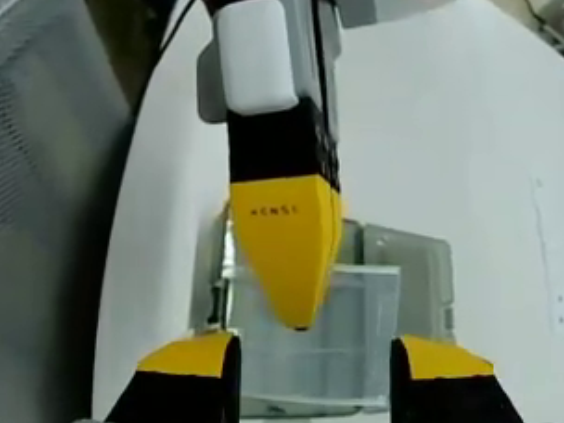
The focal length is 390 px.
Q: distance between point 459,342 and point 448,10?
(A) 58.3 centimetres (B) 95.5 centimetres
A
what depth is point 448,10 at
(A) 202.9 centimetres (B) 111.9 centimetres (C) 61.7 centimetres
C
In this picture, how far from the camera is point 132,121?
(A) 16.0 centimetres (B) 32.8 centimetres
B
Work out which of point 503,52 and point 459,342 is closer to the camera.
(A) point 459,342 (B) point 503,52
A
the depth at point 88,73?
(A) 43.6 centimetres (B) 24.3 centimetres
B
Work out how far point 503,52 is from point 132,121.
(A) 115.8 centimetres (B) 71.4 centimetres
B
